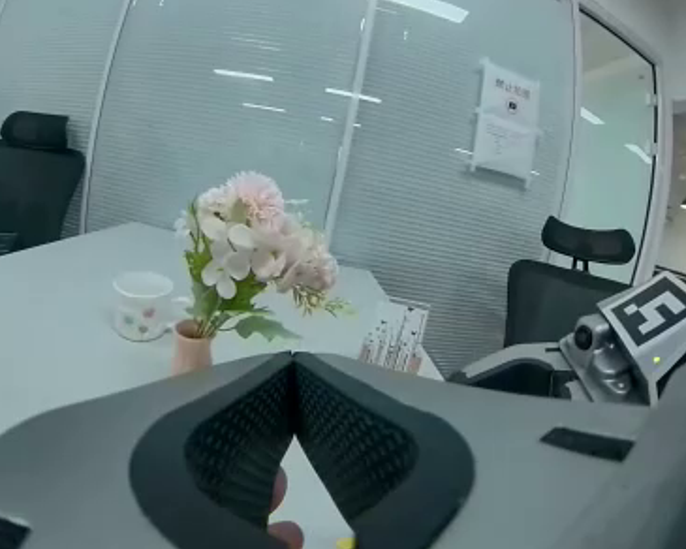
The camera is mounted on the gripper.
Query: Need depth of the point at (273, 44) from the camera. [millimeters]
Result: Roughly 856 millimeters from the viewpoint.
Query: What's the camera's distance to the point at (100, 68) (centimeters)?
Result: It's 75.5 centimeters away.
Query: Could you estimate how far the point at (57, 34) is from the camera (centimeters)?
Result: Around 63.3 centimeters.
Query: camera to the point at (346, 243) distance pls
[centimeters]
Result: I'd estimate 116.4 centimeters.
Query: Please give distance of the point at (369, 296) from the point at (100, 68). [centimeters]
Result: Roughly 148.9 centimeters in a straight line.
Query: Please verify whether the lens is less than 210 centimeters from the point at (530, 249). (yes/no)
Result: Yes
